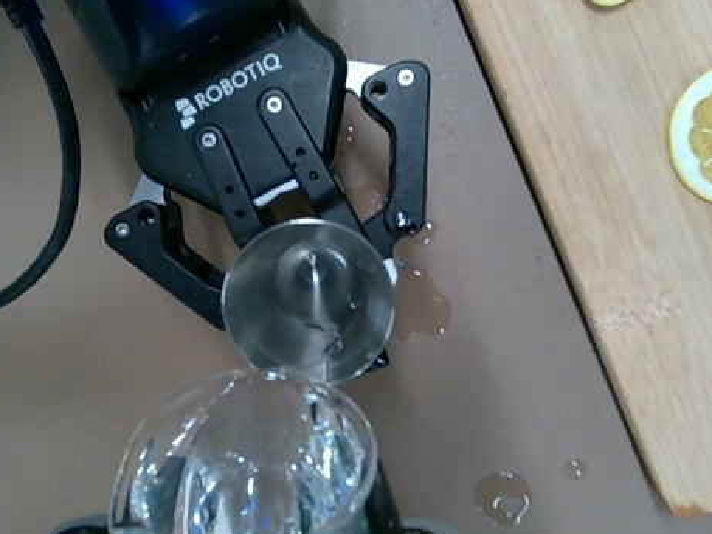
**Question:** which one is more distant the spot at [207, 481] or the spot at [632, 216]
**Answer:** The spot at [632, 216].

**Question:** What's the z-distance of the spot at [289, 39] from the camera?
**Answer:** About 0.172 m.

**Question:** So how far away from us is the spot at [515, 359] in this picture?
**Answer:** About 0.293 m.

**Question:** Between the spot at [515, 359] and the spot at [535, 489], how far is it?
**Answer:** About 0.065 m.

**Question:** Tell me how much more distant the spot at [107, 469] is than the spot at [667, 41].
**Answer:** About 0.073 m.

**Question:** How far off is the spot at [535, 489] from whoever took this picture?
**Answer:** About 0.295 m.

